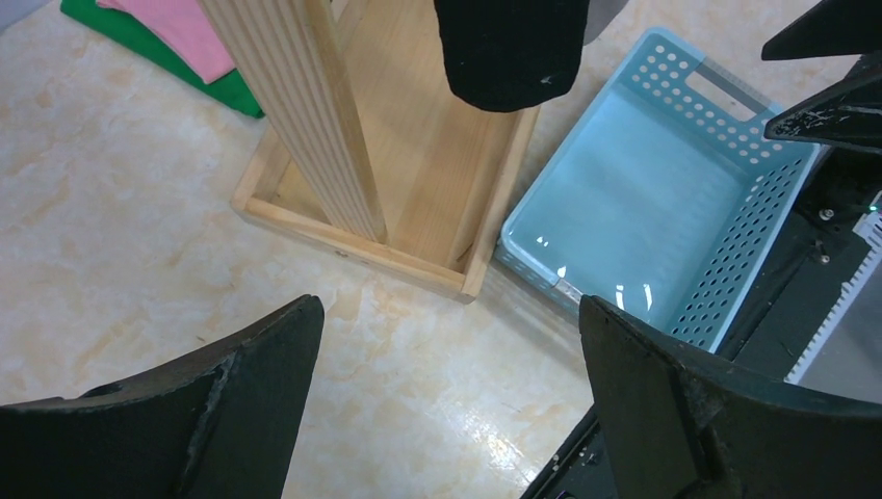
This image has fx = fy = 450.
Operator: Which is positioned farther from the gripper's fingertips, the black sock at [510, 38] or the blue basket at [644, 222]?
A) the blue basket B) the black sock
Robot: A)
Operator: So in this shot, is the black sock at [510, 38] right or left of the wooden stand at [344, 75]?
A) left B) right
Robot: B)
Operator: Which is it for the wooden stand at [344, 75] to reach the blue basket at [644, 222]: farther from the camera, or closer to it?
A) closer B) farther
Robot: B)
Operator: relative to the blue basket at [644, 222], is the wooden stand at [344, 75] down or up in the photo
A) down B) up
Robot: B)
